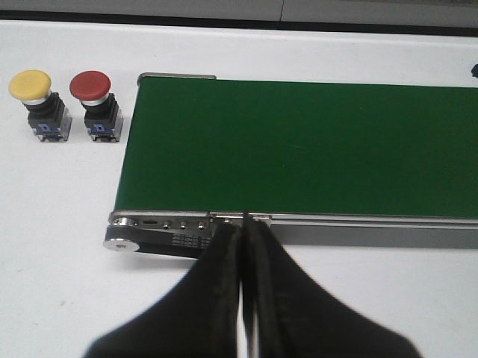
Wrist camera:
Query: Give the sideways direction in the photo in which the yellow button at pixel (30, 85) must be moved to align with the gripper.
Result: right
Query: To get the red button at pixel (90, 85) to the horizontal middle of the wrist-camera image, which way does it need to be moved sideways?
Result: right
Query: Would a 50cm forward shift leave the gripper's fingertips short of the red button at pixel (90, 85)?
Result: Nope.
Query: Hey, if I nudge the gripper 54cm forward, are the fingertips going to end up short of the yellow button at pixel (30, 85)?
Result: Nope.
